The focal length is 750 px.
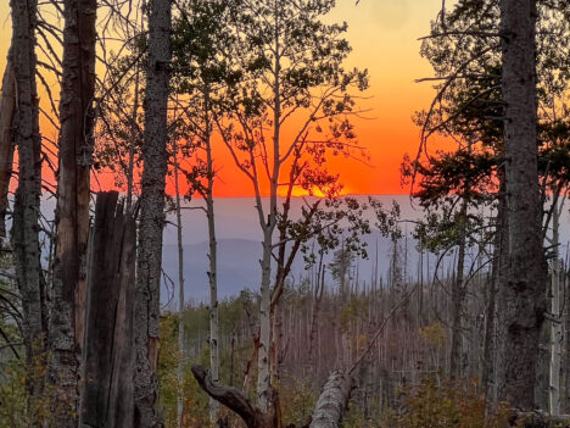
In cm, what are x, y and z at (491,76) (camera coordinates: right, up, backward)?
(247, 164, -892)

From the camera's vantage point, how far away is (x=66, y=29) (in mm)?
9864

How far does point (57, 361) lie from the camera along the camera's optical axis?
28.8ft

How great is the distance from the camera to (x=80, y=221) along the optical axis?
962cm

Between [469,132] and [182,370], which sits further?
[182,370]

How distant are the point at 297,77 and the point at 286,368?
40.1 metres

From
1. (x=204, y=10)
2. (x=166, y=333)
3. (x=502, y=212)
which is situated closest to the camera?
(x=204, y=10)

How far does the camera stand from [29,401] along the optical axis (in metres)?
8.05

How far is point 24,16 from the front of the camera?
1041 centimetres

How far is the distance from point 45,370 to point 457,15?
8333 millimetres

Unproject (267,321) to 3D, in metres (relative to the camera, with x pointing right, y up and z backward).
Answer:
(-0.58, -3.54, -24.49)

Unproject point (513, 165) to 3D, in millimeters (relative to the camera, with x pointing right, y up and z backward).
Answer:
(2682, 571, -8682)

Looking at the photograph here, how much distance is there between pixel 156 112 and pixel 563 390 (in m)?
51.0

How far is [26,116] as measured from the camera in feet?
32.8

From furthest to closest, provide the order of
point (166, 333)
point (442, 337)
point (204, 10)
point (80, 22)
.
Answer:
point (442, 337)
point (166, 333)
point (204, 10)
point (80, 22)

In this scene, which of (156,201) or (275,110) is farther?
(275,110)

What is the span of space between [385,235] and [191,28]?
609 inches

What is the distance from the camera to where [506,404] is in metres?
7.58

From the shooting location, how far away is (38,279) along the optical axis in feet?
33.1

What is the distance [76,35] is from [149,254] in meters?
3.25

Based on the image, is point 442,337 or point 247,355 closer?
point 247,355

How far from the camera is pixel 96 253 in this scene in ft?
24.9

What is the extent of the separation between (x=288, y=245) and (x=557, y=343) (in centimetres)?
1059
